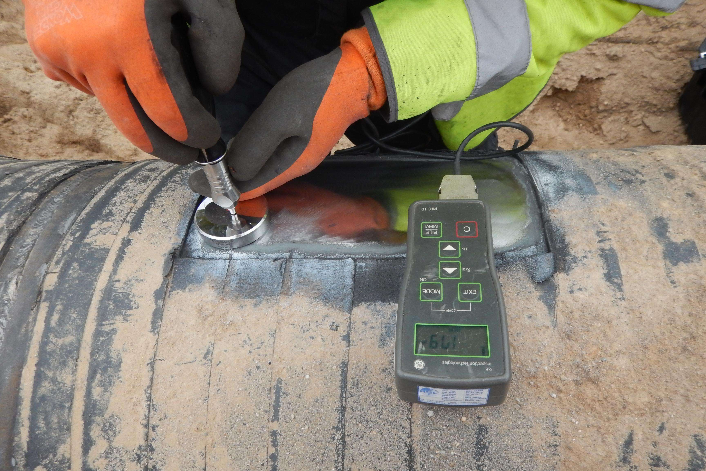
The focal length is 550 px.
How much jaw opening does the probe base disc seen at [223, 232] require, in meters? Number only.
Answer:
0.056
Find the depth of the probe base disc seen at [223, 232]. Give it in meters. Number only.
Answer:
0.437
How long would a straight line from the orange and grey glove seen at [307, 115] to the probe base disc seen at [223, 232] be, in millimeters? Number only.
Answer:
115
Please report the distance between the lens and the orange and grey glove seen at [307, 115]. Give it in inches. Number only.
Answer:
17.3
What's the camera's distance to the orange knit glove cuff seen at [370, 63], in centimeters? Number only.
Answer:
44.0
